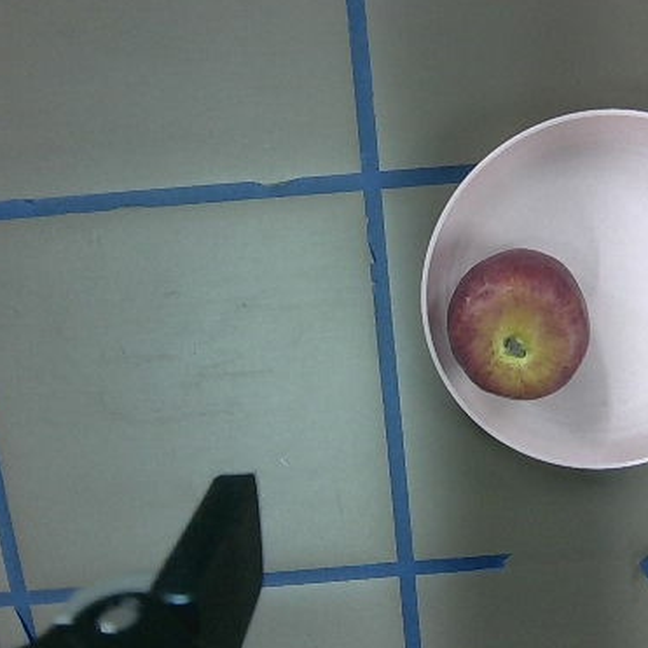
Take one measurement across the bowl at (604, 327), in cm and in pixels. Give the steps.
Physical span ~ 19.6 cm
Edges: (604, 110), (604, 467)
Apparent span = 467 - 110 = 357 px
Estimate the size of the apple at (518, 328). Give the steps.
Physical span ~ 7.5 cm
Edges: (518, 248), (518, 399)
Apparent span = 399 - 248 = 151 px
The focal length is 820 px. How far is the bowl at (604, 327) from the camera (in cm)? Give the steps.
Depth = focal length * physical span / apparent span = 820 * 19.6 / 357 = 45.0 cm
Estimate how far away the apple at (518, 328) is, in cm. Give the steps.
Depth = focal length * physical span / apparent span = 820 * 7.5 / 151 = 40.7 cm
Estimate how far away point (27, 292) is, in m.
0.459
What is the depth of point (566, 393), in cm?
47.4
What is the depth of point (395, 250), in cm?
45.8
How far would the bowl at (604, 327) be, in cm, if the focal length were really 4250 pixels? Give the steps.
Depth = focal length * physical span / apparent span = 4250 * 19.6 / 357 = 233.3 cm
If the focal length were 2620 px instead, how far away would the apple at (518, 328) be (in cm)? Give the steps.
Depth = focal length * physical span / apparent span = 2620 * 7.5 / 151 = 130.1 cm
